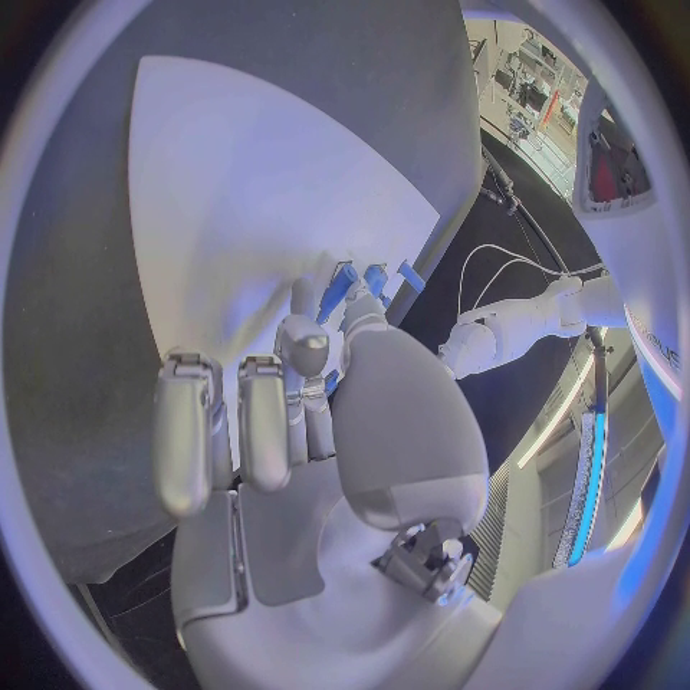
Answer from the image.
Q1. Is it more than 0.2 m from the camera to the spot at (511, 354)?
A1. Yes

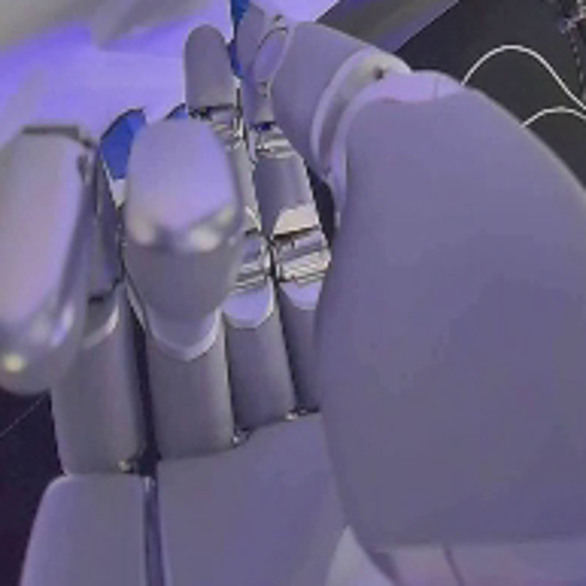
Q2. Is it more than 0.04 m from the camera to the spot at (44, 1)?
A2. Yes

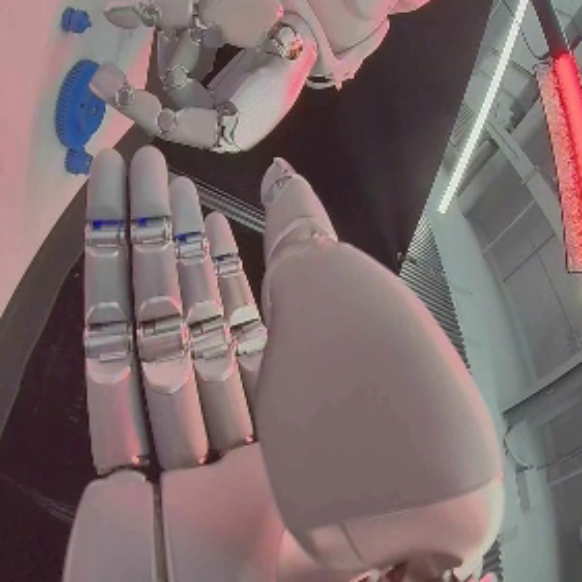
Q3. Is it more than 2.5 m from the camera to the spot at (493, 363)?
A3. No

